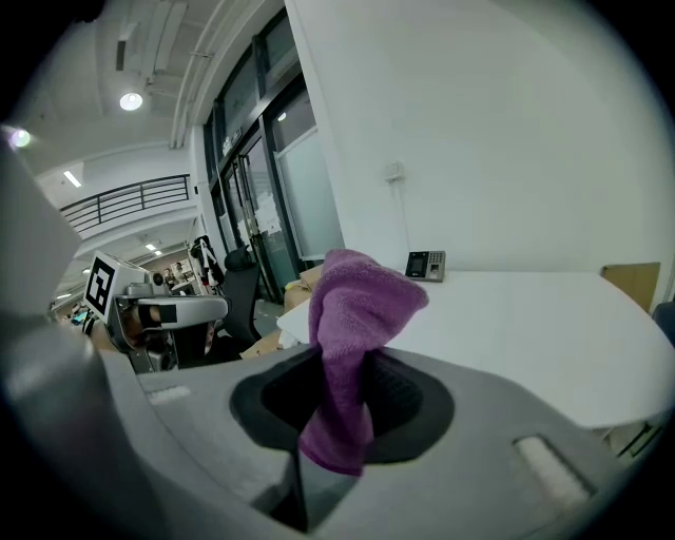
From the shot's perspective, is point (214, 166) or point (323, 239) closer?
point (323, 239)

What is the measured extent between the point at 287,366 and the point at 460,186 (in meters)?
0.83

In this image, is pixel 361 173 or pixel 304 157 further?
pixel 304 157

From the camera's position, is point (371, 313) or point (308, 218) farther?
point (308, 218)

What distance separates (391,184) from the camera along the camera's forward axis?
726 millimetres

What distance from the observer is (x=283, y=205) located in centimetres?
166.5

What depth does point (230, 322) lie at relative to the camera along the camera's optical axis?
1048 millimetres

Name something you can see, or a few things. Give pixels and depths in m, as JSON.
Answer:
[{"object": "cloth", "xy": [357, 300], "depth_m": 0.091}]

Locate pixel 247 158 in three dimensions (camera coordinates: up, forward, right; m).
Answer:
(1.604, 1.907, -1.352)

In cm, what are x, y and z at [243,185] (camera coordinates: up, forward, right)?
(122.1, 202.0, -142.4)

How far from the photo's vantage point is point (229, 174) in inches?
90.95

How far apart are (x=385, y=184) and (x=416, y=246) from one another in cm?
35.4

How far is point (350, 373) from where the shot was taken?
0.273ft

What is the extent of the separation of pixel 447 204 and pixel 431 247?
216 millimetres

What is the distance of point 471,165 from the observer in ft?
1.60

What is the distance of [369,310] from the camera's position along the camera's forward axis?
89 mm

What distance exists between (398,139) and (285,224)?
1386 millimetres

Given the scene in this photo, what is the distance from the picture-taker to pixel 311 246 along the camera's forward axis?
1.70m
